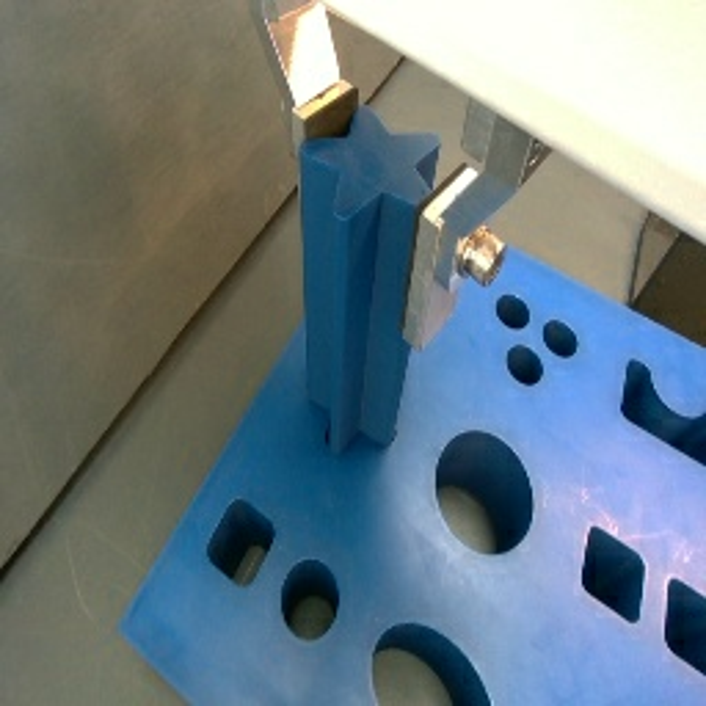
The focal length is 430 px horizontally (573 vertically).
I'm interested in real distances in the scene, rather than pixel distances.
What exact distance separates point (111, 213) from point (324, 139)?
0.175 metres

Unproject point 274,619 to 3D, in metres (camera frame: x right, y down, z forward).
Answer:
(-0.027, 0.076, 0.165)

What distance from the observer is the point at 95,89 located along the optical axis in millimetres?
243

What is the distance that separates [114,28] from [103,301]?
121 mm

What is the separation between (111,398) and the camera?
0.246 meters

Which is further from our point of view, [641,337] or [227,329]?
[227,329]

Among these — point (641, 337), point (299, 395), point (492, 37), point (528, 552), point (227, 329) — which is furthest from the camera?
point (227, 329)

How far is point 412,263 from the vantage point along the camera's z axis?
0.126 meters

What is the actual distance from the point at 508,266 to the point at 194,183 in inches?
7.98

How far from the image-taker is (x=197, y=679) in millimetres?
155

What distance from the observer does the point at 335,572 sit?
17.3 centimetres

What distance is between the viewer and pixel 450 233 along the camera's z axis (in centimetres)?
11.0

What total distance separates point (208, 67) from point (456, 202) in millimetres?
248

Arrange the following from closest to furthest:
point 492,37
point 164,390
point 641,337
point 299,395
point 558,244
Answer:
point 492,37
point 299,395
point 641,337
point 164,390
point 558,244

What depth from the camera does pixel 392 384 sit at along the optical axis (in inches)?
6.43

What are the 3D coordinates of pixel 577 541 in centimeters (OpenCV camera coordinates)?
(9.9, 5.9, 18.2)

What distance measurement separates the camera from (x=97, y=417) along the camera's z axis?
0.241 m

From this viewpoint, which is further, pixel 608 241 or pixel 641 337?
pixel 608 241

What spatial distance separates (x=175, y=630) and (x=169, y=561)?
20 millimetres

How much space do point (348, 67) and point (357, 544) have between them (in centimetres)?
32.2

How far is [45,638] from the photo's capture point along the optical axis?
203 millimetres

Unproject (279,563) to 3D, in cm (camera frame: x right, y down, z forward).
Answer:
(-2.6, 6.3, 17.4)

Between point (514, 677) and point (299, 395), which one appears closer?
point (514, 677)
